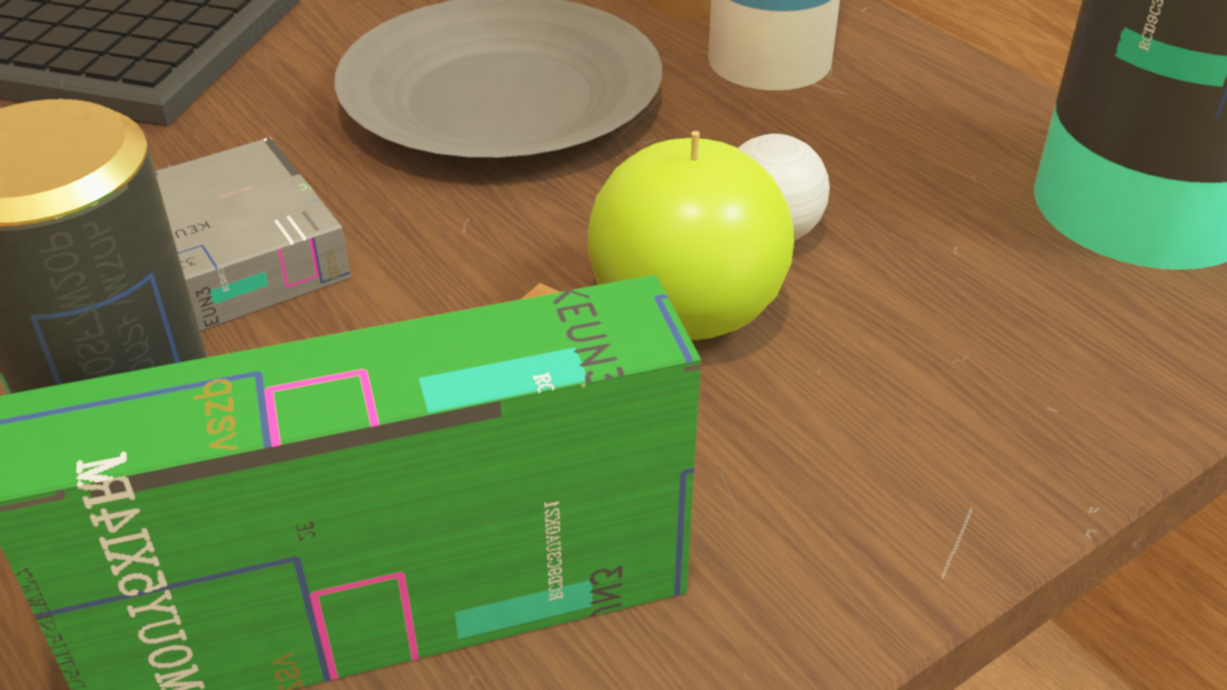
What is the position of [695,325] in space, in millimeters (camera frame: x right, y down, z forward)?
(28, -7, 431)

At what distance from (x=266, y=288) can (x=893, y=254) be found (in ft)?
0.791

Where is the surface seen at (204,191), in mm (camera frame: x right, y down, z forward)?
(-157, -59, 488)

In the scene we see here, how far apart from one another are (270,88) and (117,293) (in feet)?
0.995

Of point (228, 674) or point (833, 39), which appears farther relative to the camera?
point (833, 39)

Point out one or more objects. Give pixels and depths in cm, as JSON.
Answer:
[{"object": "plate", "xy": [497, 77], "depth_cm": 59.7}]

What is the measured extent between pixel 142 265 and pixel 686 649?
180mm

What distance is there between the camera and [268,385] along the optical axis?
11.97 inches

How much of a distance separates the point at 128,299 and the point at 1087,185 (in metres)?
0.353

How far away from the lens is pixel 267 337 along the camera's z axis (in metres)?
0.461

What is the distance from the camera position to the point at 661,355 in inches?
12.30

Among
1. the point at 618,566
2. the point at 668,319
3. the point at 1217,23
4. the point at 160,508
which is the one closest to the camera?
the point at 160,508

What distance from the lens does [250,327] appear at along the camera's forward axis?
46.5 cm

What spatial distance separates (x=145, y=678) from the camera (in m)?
0.328

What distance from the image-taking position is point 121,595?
30.6cm

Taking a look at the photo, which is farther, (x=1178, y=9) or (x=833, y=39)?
(x=833, y=39)

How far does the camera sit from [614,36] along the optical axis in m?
0.604

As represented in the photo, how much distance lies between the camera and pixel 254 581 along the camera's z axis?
0.316m
